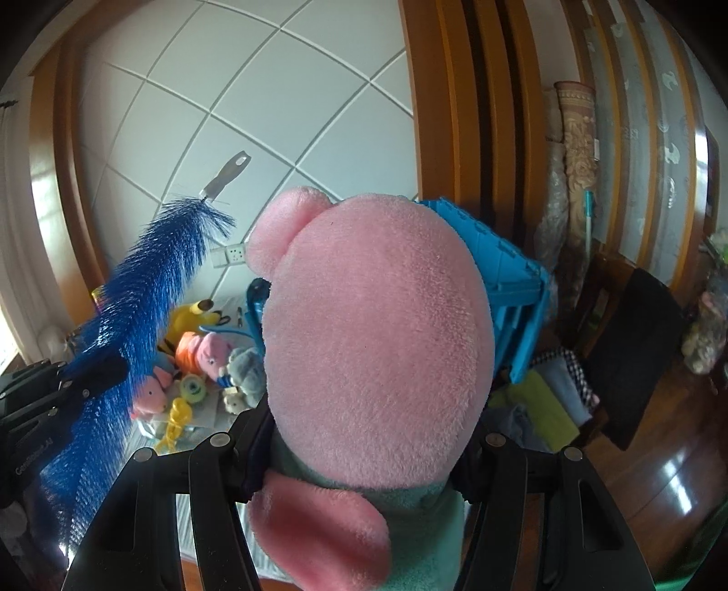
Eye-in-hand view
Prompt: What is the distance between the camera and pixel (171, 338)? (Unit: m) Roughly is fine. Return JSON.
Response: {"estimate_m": 0.66}

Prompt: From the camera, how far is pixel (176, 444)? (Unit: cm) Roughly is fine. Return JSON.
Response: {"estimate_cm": 45}

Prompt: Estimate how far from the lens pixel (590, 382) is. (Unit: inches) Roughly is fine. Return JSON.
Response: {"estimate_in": 24}

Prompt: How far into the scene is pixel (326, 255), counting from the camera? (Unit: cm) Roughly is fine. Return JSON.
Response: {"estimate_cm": 7}

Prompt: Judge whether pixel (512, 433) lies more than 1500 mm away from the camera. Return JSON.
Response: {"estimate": false}

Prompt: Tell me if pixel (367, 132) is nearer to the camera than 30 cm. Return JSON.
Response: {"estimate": false}

